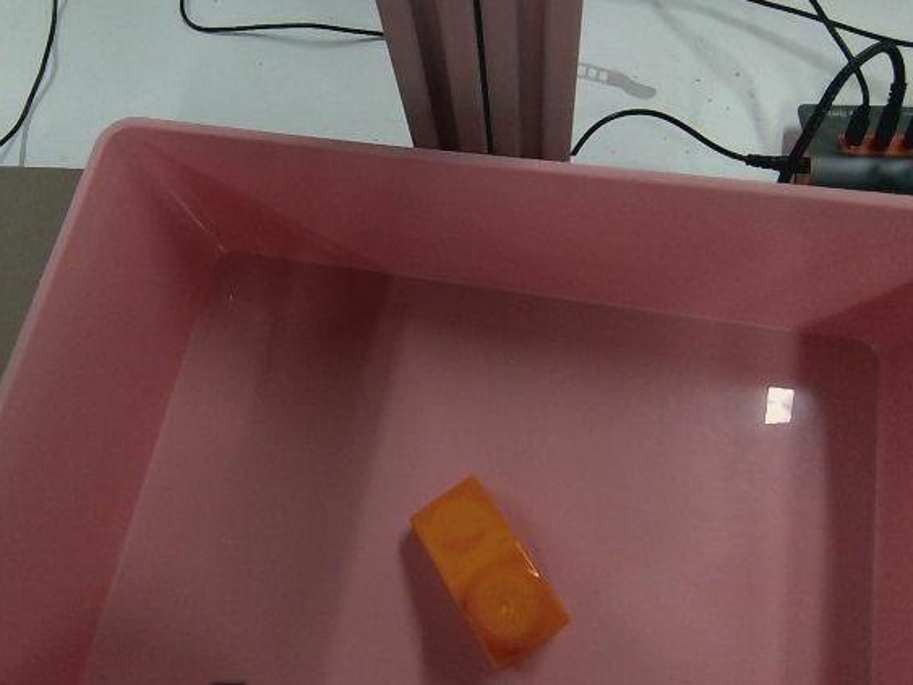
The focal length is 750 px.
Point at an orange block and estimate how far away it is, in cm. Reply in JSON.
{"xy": [511, 607], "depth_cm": 24.3}
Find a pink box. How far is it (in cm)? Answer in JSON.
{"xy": [287, 335], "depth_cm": 35.5}
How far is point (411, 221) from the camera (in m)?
0.31
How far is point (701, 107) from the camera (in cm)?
48.7
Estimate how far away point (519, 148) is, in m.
0.29
